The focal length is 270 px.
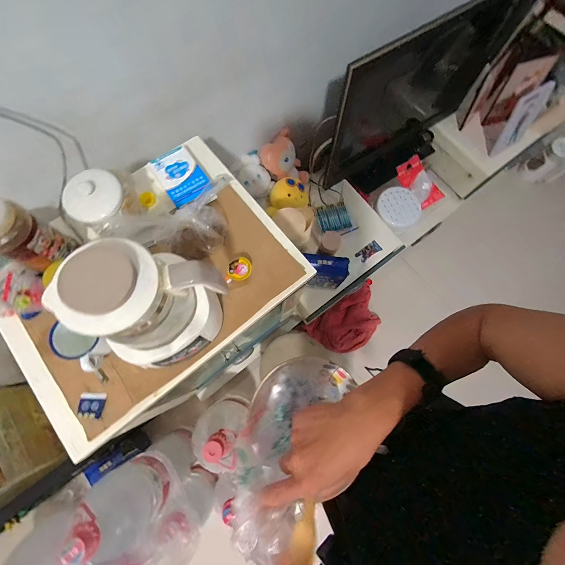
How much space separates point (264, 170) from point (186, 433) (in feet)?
3.799

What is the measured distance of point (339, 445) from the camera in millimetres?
275

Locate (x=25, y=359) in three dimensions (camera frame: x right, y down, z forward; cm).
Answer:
(-45.5, 13.6, 47.7)

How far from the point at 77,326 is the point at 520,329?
1.525ft

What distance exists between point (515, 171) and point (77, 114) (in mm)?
2144

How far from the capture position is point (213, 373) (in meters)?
1.136

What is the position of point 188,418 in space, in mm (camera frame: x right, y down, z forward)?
(-422, 614, 1218)

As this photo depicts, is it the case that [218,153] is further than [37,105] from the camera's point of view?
Yes

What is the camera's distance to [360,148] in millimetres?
1245

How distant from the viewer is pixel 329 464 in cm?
26.7

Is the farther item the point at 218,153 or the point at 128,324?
the point at 218,153

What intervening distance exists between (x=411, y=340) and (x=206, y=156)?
114.4 cm

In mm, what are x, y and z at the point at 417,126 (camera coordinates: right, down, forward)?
(612, -705, 1218)

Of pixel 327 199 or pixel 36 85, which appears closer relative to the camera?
pixel 36 85

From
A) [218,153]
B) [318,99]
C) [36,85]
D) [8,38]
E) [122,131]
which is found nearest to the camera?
[8,38]

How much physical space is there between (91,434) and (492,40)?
73.08 inches

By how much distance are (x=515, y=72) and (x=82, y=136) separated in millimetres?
1630

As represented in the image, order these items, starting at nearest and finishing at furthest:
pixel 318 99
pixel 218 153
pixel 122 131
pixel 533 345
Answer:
pixel 533 345 < pixel 122 131 < pixel 218 153 < pixel 318 99

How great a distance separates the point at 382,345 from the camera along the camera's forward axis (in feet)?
4.303

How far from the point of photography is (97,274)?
11.40 inches

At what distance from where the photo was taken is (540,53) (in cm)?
108.8

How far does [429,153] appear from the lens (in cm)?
132.4

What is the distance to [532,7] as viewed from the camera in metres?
1.137
